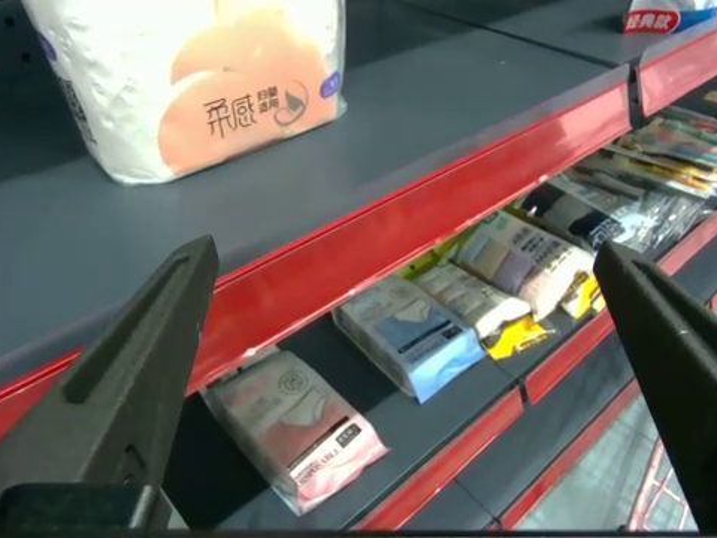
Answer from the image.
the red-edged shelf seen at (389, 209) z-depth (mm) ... 268
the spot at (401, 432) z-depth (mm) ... 620
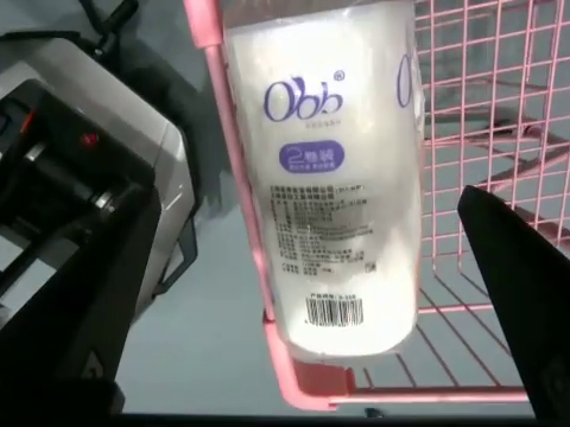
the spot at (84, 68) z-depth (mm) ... 641
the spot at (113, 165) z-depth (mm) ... 715
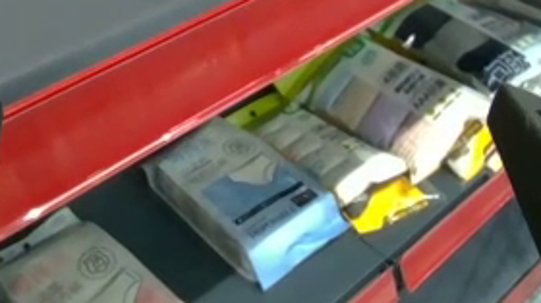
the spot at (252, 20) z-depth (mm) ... 270
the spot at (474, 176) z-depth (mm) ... 780
